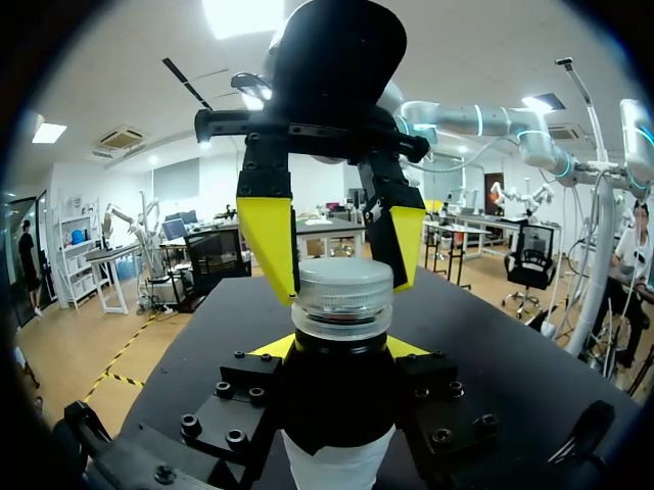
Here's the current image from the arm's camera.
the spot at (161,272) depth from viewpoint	83 in
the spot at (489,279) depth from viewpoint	105 in
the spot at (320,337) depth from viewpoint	3 in
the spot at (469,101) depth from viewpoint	84 in
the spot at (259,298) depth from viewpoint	20 in
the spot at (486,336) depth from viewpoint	12 in
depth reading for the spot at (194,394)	8 in
